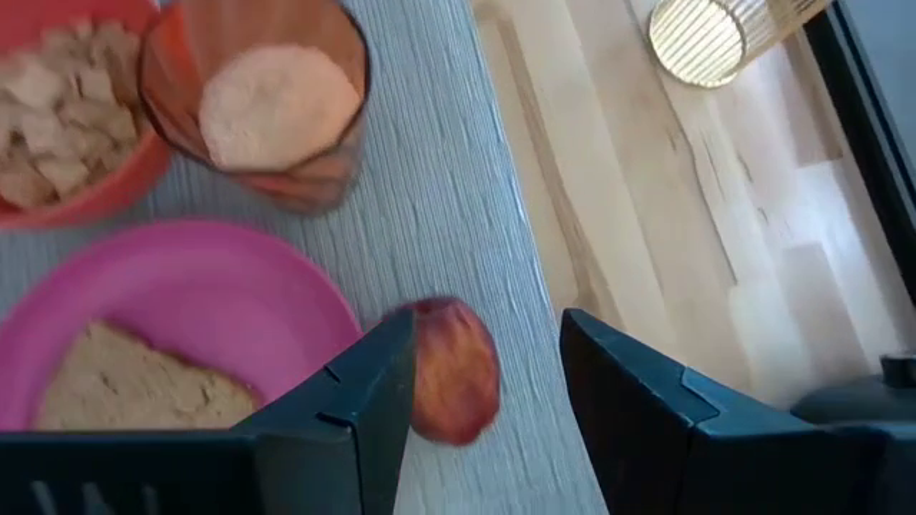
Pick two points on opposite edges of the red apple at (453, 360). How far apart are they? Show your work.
Actual size: about 7.5 cm
Endpoints: (450, 298), (458, 446)
Size in pixels = sqrt((458 - 450)^2 + (446 - 298)^2) = 148 px
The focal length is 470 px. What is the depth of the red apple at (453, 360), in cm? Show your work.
Distance from the camera = focal length * actual size / size in pixels = 470 * 7.5 / 148 = 23.8 cm
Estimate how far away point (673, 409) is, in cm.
6.4
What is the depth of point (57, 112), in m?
0.243
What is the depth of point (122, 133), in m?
0.249
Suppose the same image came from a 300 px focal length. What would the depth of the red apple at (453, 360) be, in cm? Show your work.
Distance from the camera = focal length * actual size / size in pixels = 300 * 7.5 / 148 = 15.2 cm
